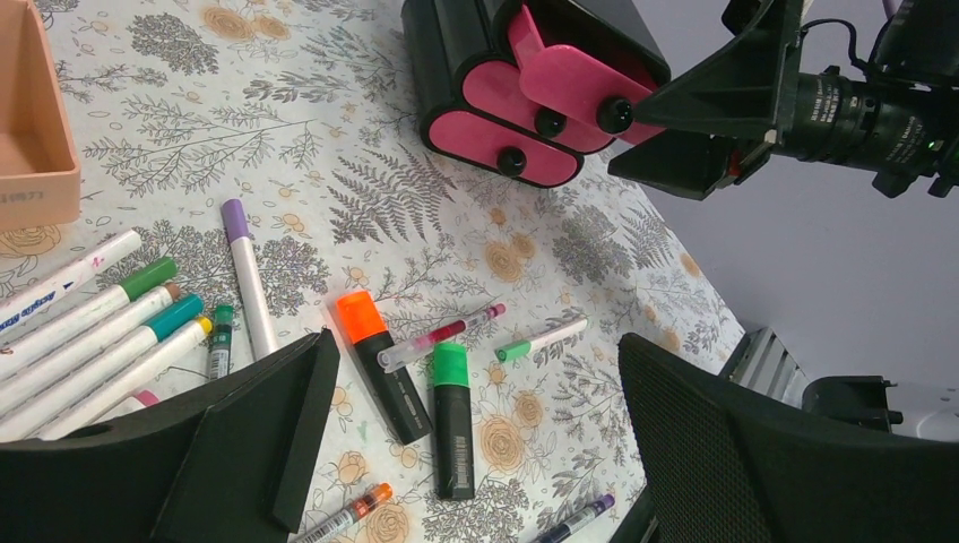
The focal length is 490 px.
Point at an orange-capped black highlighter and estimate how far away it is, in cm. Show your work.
Pixel: (400, 404)
Endpoints: (348, 294), (417, 439)
Apparent size = √((417 - 348)² + (439 - 294)²) = 161 px
Physical size ≈ 10.5 cm
Distance from the camera = focal length · physical size / apparent size = 490 · 10.5 / 161 = 32.0 cm
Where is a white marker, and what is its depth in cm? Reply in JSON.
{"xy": [48, 291], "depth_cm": 23.5}
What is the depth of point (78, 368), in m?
0.23
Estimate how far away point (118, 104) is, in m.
0.32
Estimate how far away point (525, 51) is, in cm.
35.5
